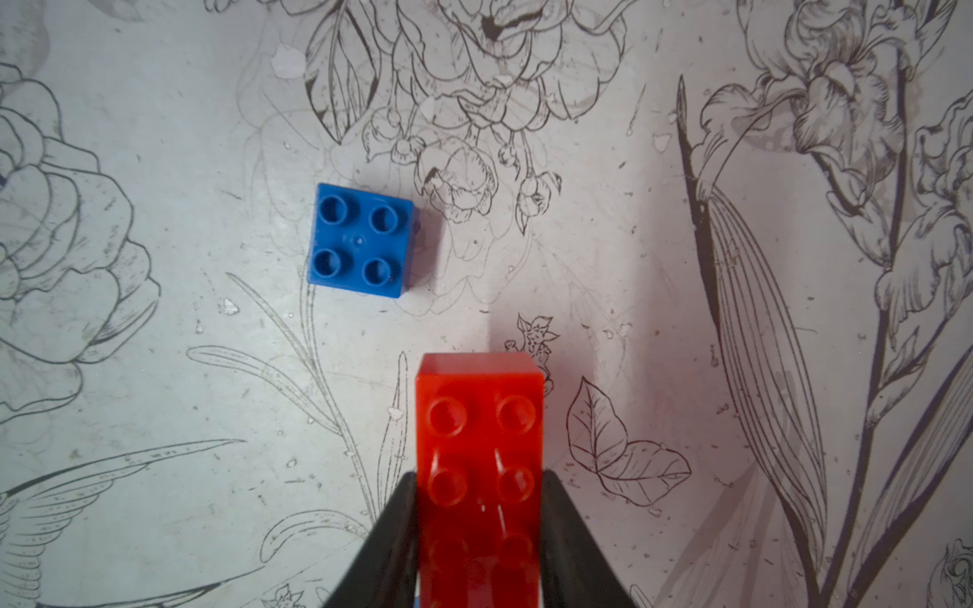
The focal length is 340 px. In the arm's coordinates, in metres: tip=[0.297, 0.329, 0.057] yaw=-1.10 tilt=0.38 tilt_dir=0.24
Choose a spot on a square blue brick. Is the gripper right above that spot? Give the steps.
Square blue brick: at (360, 258)
Going straight down, the gripper lands at: (481, 492)
Error right in the image ~ -0.039 m
Error up in the image ~ 0.060 m
Image right, in the arm's axes = (cos(yaw), sin(yaw)) = (cos(-1.10), sin(-1.10)) = (0.454, -0.891)
Image up, in the arm's axes = (-sin(yaw), cos(yaw)) = (0.891, 0.454)
Move = error right * image right + error up * image up = -0.039 * (0.454, -0.891) + 0.060 * (0.891, 0.454) = (0.036, 0.062) m
Goal = tip + move = (0.297, 0.329) + (0.036, 0.062) = (0.333, 0.391) m
Length of the move = sqrt(0.036**2 + 0.062**2) = 0.072 m
Lined up (within 0.02 m)? 0.072 >= 0.02, so no
